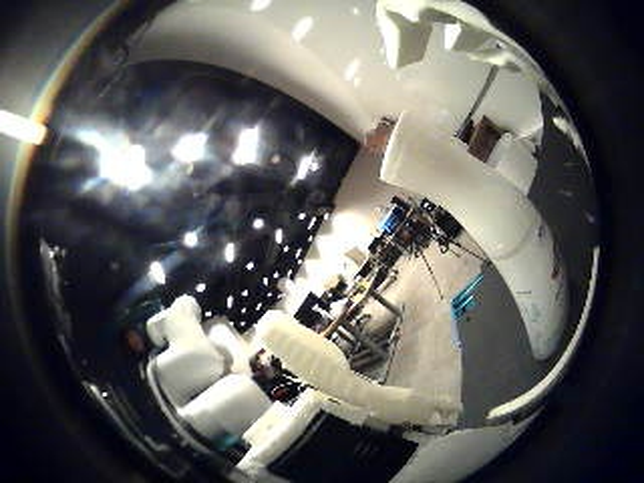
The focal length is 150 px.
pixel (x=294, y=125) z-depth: 345.0 centimeters
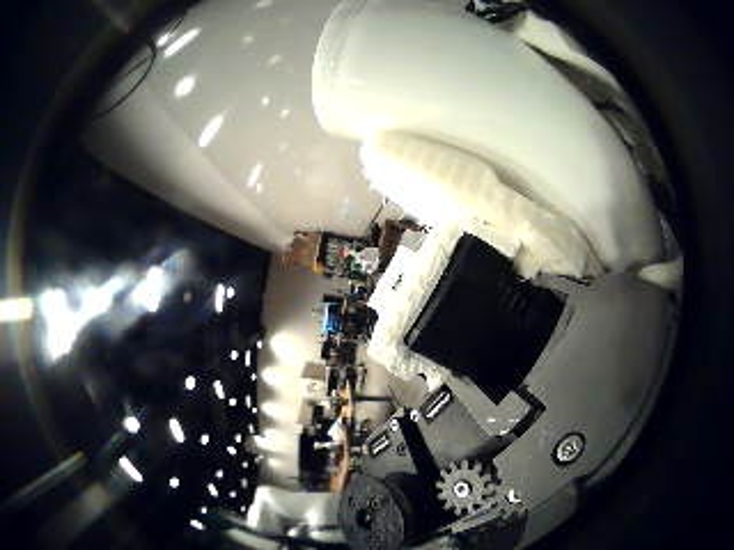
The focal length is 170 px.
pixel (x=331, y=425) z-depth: 179.6 centimeters
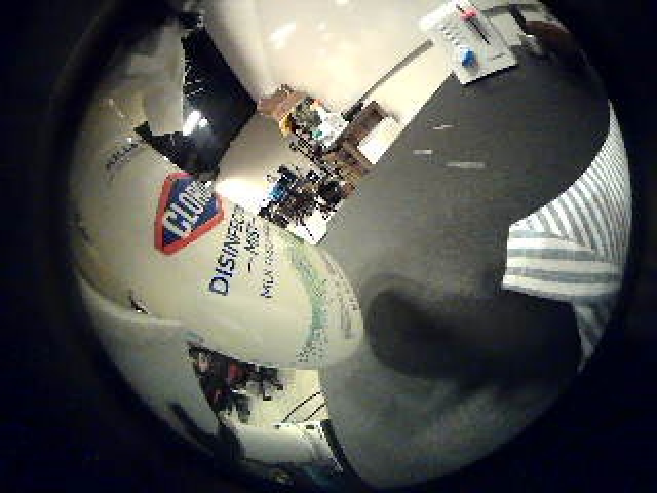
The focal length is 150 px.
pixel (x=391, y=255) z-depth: 16.8 centimeters
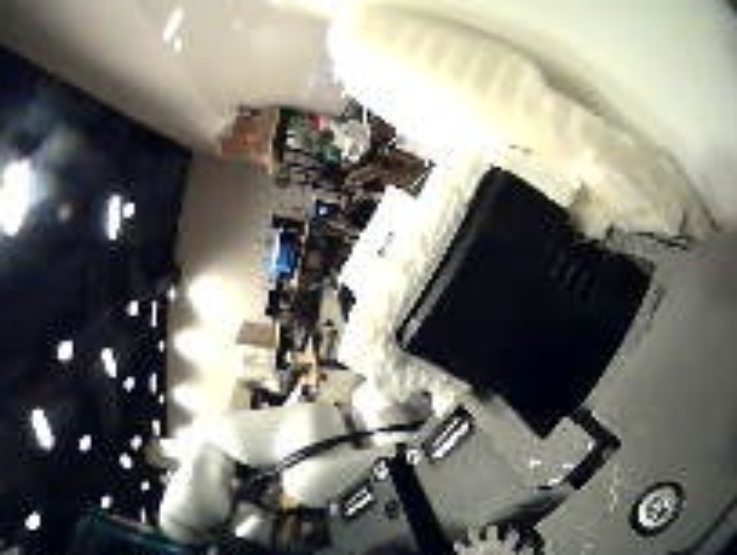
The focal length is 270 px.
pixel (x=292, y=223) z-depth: 555.1 centimeters
